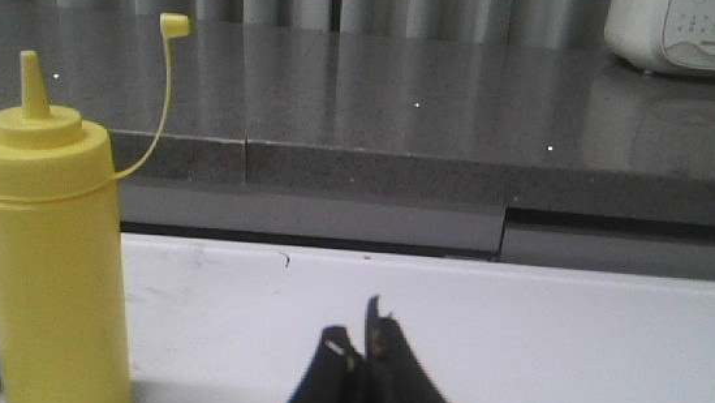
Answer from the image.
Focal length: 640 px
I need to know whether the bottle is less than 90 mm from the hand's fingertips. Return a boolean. false
